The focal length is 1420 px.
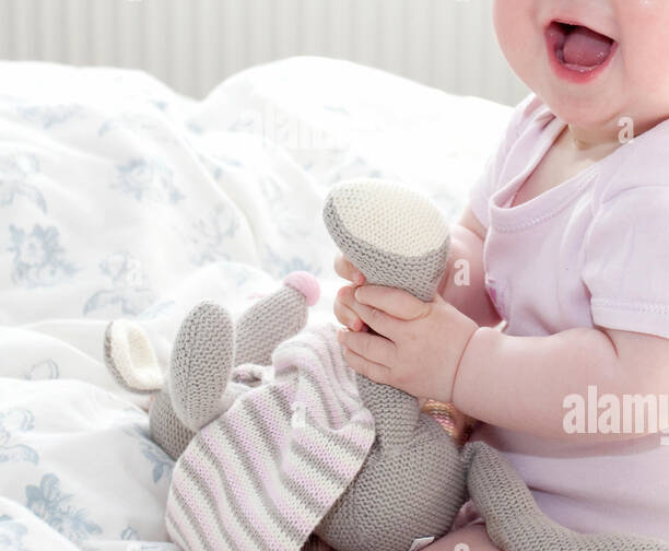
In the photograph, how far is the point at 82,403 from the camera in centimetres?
97

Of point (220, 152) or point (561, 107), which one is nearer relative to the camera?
point (561, 107)

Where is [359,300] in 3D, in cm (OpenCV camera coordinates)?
(1, 1, 83)

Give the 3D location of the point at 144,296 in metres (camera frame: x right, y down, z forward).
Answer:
(-0.16, 0.02, 1.19)

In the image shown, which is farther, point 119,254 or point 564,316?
point 119,254

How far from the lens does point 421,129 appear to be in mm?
1528

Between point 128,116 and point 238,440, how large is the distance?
0.62m

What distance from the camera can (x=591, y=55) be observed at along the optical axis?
0.83 metres

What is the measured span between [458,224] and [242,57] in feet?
4.84

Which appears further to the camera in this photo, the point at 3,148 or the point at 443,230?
the point at 3,148

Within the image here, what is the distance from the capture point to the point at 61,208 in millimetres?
1267

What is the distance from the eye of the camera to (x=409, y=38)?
7.94 ft

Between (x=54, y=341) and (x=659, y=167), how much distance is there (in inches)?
19.2

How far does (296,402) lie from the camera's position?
826 millimetres

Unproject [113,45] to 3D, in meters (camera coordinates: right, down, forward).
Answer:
(-0.38, -0.40, 2.42)

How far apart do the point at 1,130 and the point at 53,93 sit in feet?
0.38

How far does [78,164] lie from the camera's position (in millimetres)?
1316

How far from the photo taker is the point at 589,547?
771 millimetres

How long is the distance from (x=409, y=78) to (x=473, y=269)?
155cm

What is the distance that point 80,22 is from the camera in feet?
7.88

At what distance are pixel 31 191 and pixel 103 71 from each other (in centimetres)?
37
